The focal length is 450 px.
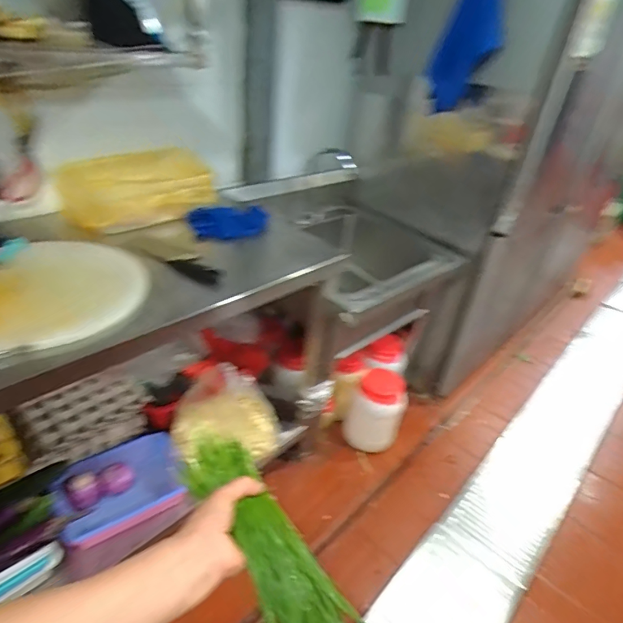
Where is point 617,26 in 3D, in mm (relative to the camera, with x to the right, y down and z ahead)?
(1115, -1037, 1643)

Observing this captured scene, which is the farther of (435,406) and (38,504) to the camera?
(435,406)

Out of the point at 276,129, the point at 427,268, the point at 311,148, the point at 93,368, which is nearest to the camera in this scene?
the point at 93,368

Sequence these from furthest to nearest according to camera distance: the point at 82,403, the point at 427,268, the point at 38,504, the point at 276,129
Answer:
the point at 276,129
the point at 427,268
the point at 82,403
the point at 38,504

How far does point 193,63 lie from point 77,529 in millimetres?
1058

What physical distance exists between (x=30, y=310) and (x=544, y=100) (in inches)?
56.85

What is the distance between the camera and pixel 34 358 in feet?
2.371

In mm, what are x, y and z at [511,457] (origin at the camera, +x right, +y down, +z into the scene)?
(859, 628, 1939)

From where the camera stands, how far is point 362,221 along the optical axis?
176.6cm

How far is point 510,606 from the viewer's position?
136.9 centimetres

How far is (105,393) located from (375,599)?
1.015 metres

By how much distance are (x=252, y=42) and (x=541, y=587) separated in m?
1.967

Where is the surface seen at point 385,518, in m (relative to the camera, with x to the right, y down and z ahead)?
(0.256, 0.712, 1.551)

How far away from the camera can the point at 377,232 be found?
1774mm

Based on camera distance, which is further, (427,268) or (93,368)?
(427,268)

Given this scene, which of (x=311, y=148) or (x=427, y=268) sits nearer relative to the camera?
(x=427, y=268)

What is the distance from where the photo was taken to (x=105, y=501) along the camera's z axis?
1.152m

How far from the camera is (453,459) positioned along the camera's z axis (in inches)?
71.13

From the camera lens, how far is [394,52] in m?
1.655

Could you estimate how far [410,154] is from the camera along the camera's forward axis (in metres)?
2.089

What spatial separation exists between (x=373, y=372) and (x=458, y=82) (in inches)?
38.29

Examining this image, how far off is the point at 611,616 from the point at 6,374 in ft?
5.710

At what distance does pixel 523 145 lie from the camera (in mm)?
1429
